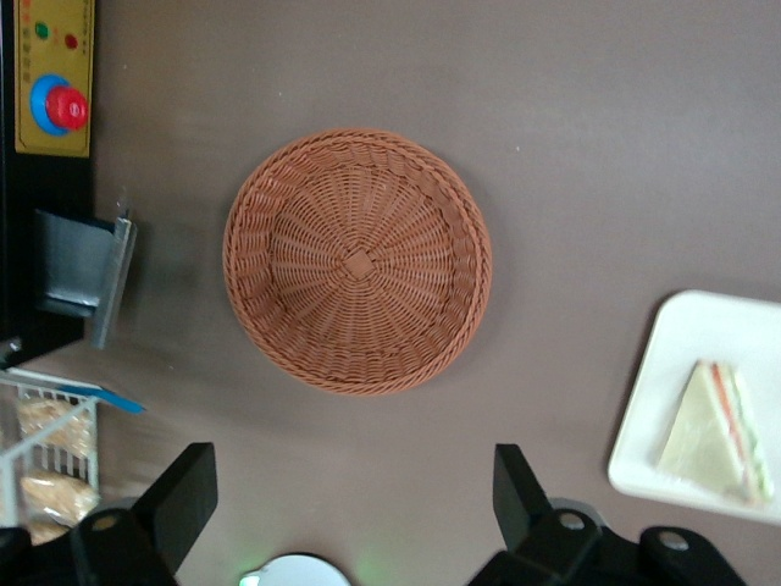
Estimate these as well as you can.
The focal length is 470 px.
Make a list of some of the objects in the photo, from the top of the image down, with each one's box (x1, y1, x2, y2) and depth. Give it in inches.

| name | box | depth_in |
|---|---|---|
| black machine | [0, 0, 135, 369] | 20.4 |
| round brown wicker basket | [223, 129, 492, 396] | 21.5 |
| white square plate | [609, 291, 781, 525] | 21.1 |
| white wire basket | [0, 369, 101, 527] | 27.2 |
| plastic-wrapped bread | [17, 397, 95, 458] | 25.3 |
| plastic-wrapped bread | [21, 470, 99, 526] | 26.9 |

